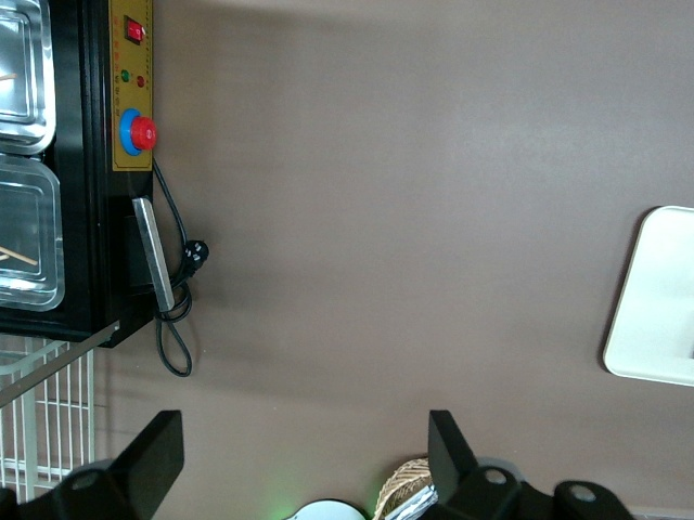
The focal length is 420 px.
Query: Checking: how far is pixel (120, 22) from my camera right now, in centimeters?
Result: Pixel (120, 22) sits about 48.1 centimeters away.
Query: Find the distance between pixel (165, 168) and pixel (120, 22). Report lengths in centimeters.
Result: Around 18.4 centimeters.
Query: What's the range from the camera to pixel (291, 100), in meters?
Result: It's roughly 0.569 meters from the lens.
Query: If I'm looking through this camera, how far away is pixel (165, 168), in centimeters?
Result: Around 59.9 centimeters.
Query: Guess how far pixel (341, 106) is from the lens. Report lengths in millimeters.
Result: About 567 millimeters from the camera.
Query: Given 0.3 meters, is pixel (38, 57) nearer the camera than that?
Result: no
